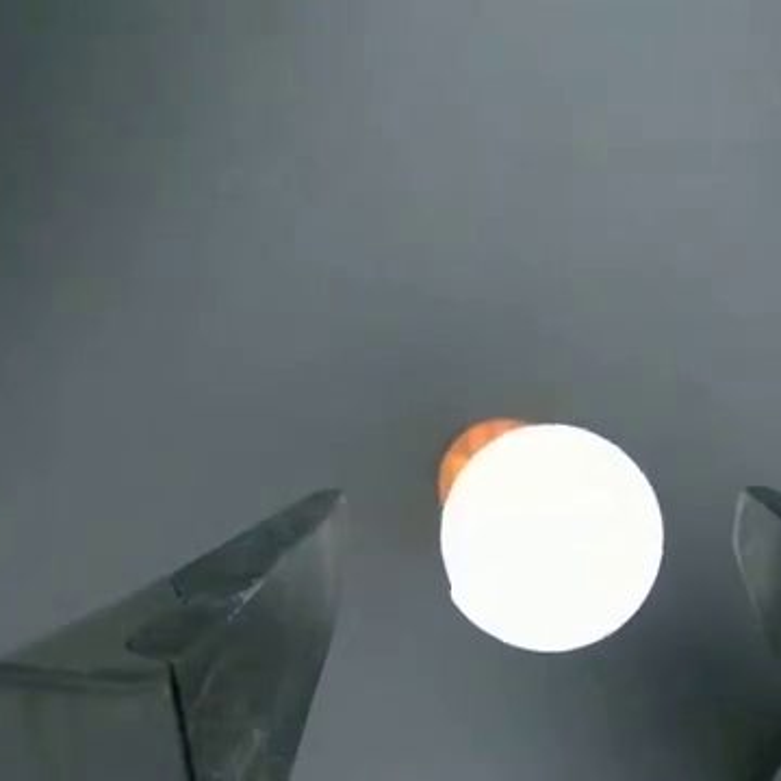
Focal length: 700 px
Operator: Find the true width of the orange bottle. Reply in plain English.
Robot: Around 0.044 metres across.
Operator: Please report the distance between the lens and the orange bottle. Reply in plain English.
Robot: Somewhere near 0.137 metres.
